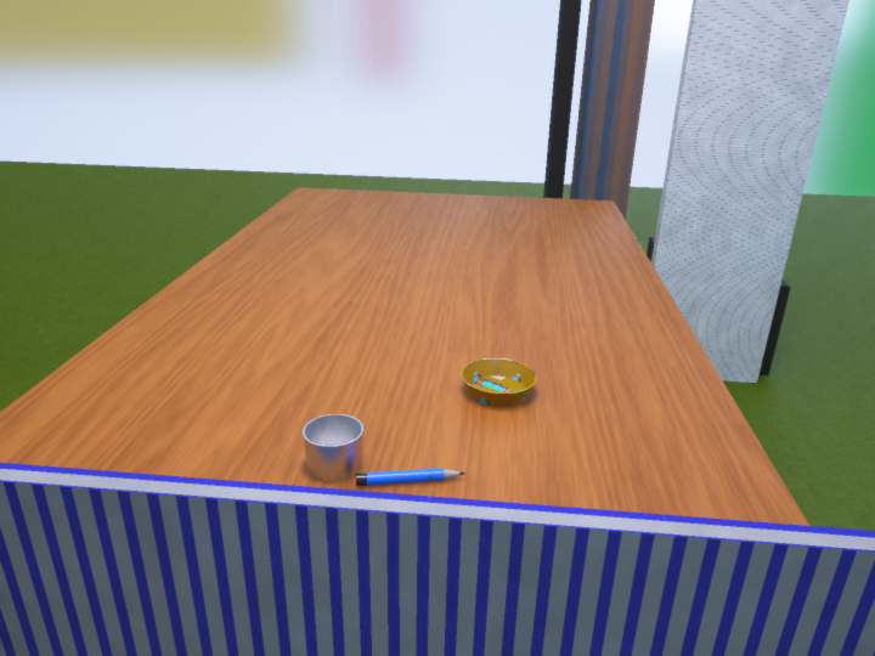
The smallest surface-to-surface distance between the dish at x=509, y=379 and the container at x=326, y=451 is 19.5 cm.
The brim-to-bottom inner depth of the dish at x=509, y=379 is 2.4 cm.
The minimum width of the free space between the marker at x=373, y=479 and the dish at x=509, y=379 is 16.1 cm.
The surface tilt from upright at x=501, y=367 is 25 deg.
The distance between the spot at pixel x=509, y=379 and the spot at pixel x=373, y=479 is 31.6 cm.
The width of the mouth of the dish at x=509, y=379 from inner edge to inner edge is 10.5 cm.
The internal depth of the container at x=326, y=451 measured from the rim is 4.9 cm.
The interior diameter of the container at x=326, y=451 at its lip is 6.7 cm.
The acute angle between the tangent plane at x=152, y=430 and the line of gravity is 90 deg.
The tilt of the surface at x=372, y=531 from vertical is 0 deg.
